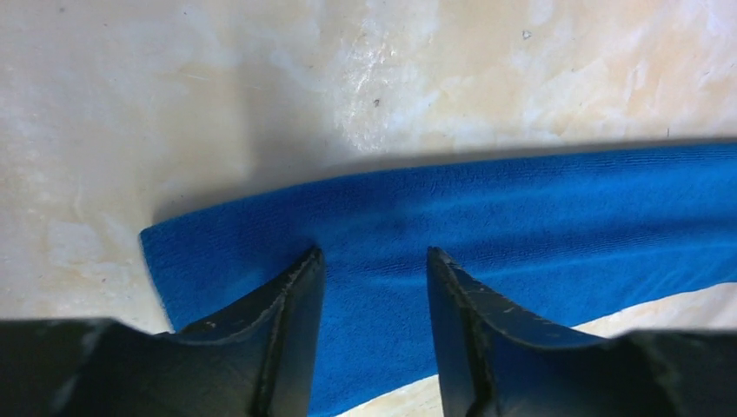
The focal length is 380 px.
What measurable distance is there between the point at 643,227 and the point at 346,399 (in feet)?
0.656

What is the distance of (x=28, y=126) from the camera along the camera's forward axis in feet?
0.323

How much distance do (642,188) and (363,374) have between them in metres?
0.184

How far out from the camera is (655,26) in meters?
0.162

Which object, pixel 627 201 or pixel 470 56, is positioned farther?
pixel 627 201

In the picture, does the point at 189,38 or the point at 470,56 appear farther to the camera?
the point at 470,56

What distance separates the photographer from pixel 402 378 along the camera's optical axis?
0.212m

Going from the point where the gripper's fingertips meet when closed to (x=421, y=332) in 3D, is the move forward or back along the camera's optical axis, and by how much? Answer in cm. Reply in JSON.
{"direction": "forward", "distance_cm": 4.9}

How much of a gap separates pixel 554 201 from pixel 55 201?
0.199 metres

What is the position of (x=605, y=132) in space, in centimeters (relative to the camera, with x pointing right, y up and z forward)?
(11.5, 3.8, 18.6)

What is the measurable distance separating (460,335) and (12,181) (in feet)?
0.420

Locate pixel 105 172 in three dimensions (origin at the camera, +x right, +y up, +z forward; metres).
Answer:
(-0.080, 0.011, 0.111)

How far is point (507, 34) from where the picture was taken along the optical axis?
13.8cm

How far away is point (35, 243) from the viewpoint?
4.48 inches

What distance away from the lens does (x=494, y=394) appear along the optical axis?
0.220 feet

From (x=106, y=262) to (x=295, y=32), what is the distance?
0.098 meters

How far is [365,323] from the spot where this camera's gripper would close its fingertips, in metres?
0.046

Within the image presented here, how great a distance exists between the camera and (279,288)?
10.0cm

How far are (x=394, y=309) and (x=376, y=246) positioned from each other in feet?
0.134

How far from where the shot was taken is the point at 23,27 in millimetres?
88

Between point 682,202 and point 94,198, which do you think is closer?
point 94,198

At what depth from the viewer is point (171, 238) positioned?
0.413 feet

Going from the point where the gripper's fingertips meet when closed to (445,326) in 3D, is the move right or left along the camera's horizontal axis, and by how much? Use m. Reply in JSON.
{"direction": "right", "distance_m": 0.021}

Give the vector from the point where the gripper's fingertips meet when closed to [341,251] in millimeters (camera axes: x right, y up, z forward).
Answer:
(-14, 2, 4)

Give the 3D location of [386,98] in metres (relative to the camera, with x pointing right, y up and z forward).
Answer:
(0.004, 0.039, 0.133)

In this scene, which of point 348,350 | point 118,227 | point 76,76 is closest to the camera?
point 76,76

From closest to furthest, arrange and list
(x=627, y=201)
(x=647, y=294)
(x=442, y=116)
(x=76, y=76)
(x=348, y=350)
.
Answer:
(x=76, y=76) < (x=442, y=116) < (x=348, y=350) < (x=627, y=201) < (x=647, y=294)
